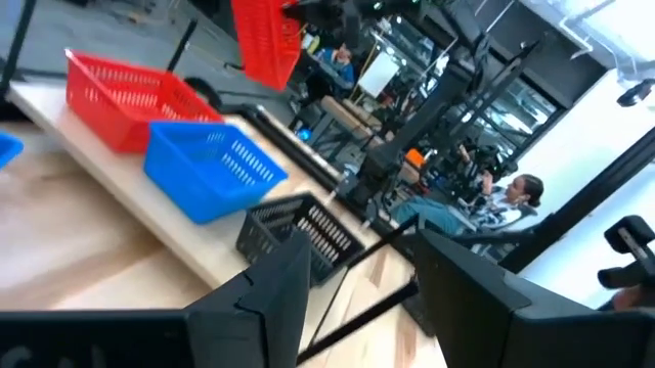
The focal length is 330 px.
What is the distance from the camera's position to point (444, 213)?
7.151ft

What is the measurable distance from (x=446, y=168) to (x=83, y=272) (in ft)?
7.970

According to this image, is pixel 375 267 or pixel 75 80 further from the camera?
pixel 375 267

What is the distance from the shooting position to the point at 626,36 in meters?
3.473

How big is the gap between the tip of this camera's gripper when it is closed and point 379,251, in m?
0.641

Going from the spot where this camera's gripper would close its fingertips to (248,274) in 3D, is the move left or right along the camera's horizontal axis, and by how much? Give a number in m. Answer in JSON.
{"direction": "left", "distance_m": 0.028}

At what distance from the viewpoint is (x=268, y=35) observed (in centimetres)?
46.5

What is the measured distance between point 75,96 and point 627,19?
4.770 meters

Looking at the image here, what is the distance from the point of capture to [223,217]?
0.385 m

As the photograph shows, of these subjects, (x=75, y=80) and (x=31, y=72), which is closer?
(x=75, y=80)

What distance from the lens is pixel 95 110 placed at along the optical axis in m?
0.335

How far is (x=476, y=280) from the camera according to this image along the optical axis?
7.0 centimetres

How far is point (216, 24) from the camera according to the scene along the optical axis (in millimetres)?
5081

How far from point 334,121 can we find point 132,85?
5.791ft

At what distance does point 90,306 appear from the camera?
26.5cm

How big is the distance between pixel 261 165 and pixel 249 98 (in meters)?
3.456

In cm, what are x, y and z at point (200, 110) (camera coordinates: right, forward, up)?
(-18.3, 46.1, 10.7)

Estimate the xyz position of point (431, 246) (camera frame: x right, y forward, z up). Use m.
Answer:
(0.027, 0.090, -0.016)

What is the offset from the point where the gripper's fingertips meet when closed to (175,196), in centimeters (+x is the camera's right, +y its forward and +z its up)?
(-17.4, 23.9, 0.9)

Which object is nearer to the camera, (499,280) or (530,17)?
(499,280)

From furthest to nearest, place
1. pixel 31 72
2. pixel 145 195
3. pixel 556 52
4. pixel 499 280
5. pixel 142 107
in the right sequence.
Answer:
pixel 556 52, pixel 31 72, pixel 142 107, pixel 145 195, pixel 499 280

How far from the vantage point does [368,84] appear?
2.211 metres

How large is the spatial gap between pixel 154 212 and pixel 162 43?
387.4 cm

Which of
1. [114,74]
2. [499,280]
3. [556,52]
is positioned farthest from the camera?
[556,52]

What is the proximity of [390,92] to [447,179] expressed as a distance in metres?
0.740

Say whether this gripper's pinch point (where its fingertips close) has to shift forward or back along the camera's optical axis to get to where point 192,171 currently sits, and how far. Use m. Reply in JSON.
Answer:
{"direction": "forward", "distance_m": 0.216}

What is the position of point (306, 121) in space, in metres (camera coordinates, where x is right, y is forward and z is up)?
(-0.211, 2.884, 0.575)
